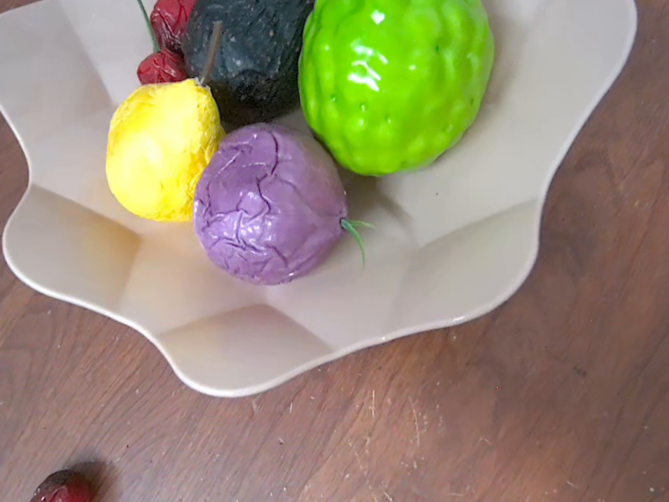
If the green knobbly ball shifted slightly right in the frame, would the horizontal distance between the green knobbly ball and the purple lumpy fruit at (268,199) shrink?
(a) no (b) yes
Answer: a
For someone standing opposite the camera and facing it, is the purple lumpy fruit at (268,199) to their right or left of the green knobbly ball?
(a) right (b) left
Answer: a
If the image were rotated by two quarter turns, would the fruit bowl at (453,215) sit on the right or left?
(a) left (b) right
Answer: a
